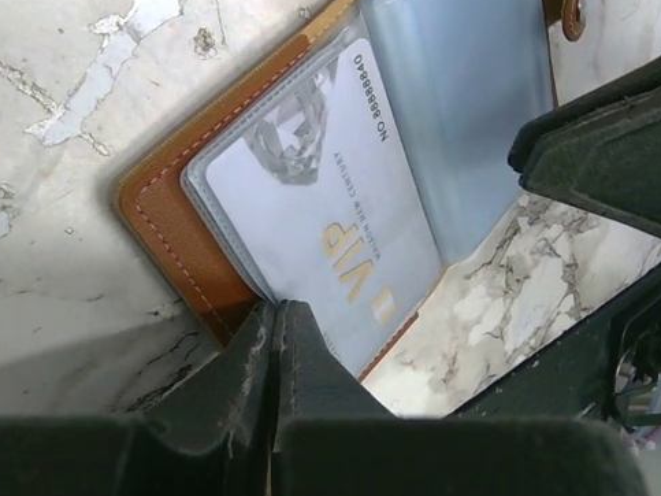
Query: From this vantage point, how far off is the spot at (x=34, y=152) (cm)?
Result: 10.5 centimeters
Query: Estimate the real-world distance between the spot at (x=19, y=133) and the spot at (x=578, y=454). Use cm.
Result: 10.2 centimeters
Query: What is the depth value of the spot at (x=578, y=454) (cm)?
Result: 3.3 centimeters
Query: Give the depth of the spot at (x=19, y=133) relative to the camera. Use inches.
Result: 4.0 inches
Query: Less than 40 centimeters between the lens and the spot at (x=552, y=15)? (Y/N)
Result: Y
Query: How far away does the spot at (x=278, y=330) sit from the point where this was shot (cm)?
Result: 12.0 centimeters
